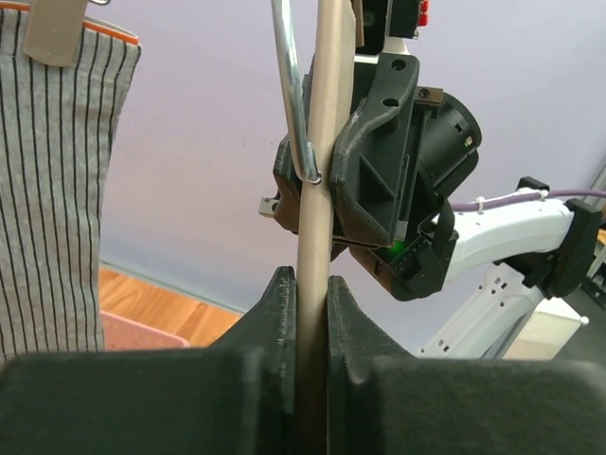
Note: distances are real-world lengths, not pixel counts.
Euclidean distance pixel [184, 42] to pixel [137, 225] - 36 centimeters
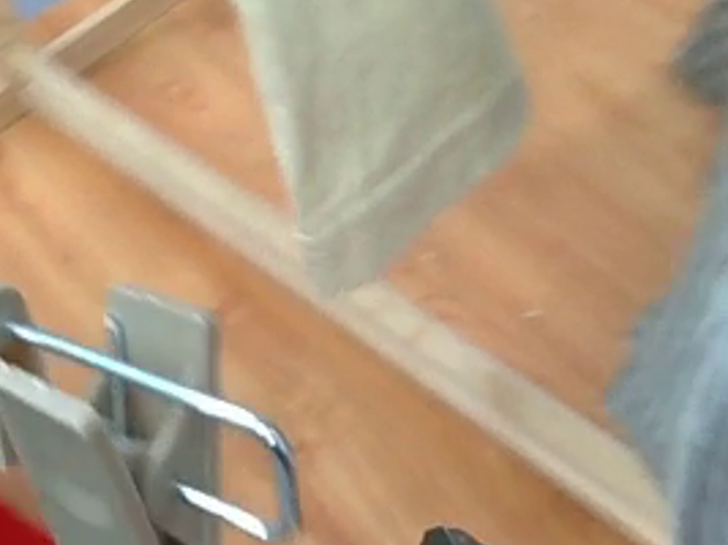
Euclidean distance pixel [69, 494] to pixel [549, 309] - 44 centimeters
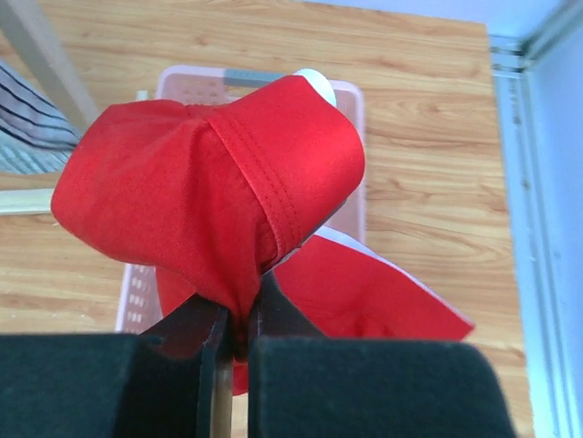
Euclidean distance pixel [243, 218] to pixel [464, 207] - 44 centimeters
